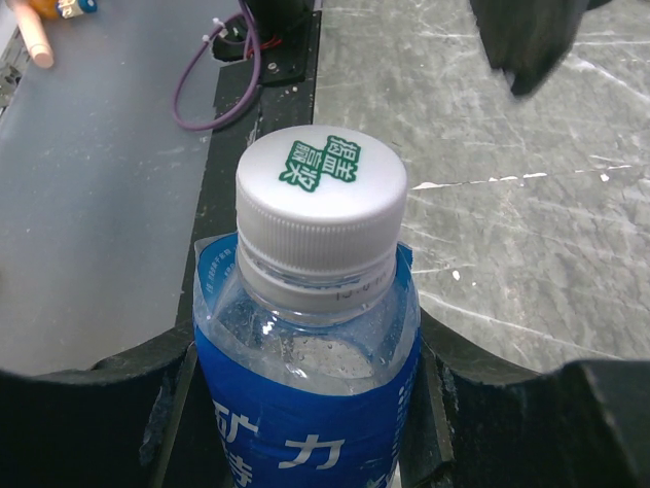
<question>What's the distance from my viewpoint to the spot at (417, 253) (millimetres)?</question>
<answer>It's roughly 338 millimetres from the lens.</answer>
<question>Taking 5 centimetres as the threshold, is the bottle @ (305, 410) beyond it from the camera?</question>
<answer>yep</answer>
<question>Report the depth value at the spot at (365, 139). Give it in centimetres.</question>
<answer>7.2 centimetres or so.</answer>
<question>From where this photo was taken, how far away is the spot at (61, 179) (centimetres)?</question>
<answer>Estimated at 51.4 centimetres.</answer>
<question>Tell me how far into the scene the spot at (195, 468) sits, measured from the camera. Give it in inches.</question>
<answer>That's 3.4 inches.</answer>
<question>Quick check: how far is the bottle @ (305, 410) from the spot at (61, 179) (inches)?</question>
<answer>That's roughly 22.2 inches.</answer>
